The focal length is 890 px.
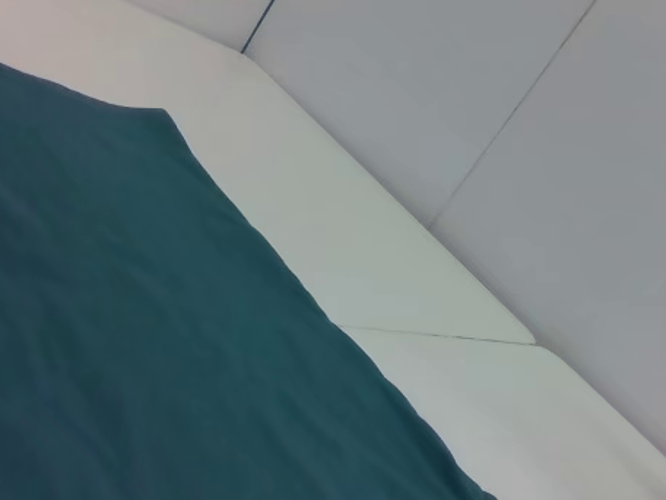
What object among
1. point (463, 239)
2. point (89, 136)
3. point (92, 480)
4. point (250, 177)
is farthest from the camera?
point (463, 239)

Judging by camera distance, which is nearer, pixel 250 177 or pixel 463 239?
pixel 250 177

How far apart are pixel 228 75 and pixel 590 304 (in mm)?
481

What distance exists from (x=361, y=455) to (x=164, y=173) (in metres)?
0.280

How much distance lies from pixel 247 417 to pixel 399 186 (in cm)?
62.9

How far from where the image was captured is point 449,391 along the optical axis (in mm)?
646

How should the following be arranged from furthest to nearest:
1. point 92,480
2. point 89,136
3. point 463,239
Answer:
1. point 463,239
2. point 89,136
3. point 92,480

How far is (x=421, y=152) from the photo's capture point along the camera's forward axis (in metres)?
1.032

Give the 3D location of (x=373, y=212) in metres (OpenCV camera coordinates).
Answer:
(0.042, -0.039, 0.932)

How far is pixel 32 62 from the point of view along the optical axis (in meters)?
0.700

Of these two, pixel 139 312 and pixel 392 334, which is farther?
pixel 392 334

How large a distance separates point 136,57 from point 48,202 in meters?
0.392

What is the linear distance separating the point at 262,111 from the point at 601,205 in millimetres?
378

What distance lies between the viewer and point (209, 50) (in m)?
1.077

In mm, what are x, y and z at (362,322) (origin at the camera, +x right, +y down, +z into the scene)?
(22, 54, 660)

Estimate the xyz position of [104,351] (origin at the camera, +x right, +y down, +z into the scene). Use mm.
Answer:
(-108, 48, 426)

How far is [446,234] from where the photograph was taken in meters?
1.003

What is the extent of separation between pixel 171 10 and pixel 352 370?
0.659 metres

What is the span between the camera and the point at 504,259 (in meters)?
0.957

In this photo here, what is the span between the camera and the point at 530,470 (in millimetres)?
613

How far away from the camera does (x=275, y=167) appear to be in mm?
852

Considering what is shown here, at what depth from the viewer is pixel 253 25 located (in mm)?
1172

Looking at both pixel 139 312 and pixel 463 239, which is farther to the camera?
pixel 463 239
